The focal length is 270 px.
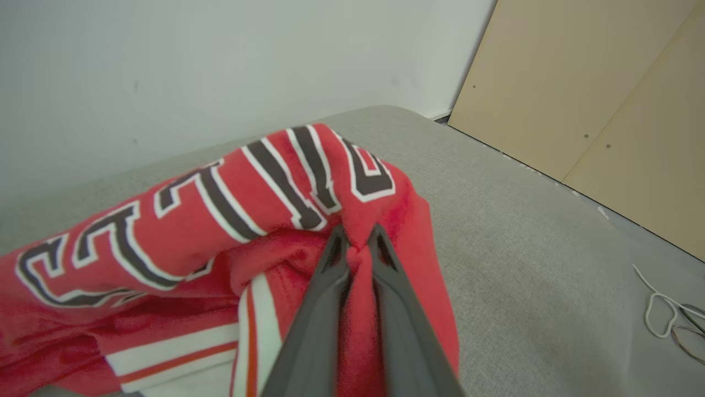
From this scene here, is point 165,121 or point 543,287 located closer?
point 543,287

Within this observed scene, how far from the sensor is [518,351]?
7.64 inches

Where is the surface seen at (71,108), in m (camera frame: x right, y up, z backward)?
(-0.332, 0.099, -0.309)

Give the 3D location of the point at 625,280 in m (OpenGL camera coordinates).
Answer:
(0.281, -0.091, -0.262)

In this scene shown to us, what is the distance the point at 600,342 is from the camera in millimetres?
210

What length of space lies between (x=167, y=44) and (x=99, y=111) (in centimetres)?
12.2

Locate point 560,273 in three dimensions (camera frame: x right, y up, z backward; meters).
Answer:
(0.205, -0.080, -0.258)

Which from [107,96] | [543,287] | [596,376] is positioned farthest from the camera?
[107,96]

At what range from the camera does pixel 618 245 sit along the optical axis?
30.5 cm

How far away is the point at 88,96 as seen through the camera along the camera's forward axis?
31.5 centimetres

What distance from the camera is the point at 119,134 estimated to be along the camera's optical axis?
1.172 feet

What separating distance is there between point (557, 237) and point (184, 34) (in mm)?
538

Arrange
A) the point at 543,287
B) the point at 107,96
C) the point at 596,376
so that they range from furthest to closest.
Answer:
1. the point at 107,96
2. the point at 543,287
3. the point at 596,376

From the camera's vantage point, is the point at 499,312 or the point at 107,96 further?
the point at 107,96

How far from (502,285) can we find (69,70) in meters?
0.508

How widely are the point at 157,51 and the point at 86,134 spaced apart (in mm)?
139

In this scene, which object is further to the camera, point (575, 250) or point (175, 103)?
point (175, 103)

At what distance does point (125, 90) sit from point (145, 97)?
0.076 feet

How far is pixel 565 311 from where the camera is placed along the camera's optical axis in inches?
8.95

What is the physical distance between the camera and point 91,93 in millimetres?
316

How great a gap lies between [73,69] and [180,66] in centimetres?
11.9

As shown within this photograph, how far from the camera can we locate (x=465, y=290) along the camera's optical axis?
224 mm

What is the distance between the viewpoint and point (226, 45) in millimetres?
413
